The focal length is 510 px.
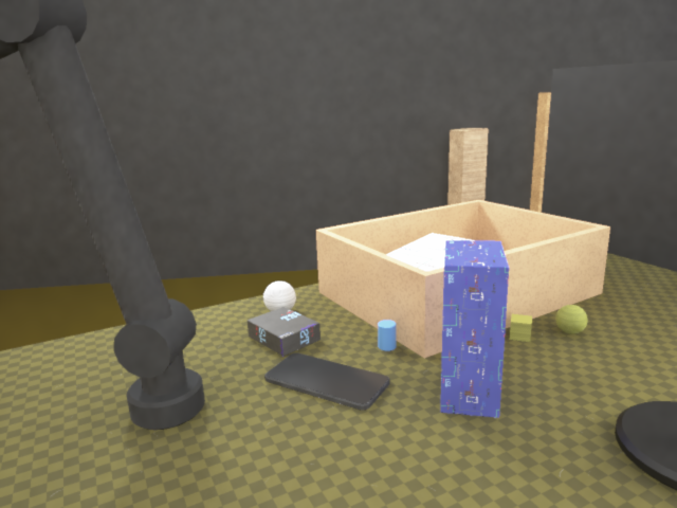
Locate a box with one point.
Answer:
[473, 327]

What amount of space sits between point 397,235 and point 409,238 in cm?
3.4

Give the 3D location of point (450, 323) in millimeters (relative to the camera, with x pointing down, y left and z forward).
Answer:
(74, -119, 547)

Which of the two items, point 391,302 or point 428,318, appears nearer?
point 428,318

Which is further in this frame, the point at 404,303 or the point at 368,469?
the point at 404,303

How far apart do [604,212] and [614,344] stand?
1.549 feet

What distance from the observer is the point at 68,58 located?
1.599 ft

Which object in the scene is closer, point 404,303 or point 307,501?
point 307,501

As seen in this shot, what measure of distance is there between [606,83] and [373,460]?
3.028 feet

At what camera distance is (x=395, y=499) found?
462mm

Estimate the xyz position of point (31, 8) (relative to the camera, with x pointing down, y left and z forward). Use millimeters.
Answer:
(-217, 272, 453)

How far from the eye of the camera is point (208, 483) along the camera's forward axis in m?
0.490

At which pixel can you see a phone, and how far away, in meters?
(329, 380), 0.641 meters

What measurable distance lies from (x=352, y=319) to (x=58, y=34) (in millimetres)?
551

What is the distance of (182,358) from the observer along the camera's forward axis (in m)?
0.591

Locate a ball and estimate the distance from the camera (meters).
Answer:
[279, 295], 0.834 meters

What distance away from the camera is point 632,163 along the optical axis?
1.023 metres

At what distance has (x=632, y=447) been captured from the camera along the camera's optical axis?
492 millimetres

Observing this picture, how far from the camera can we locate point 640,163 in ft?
3.306

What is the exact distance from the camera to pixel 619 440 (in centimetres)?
51.0
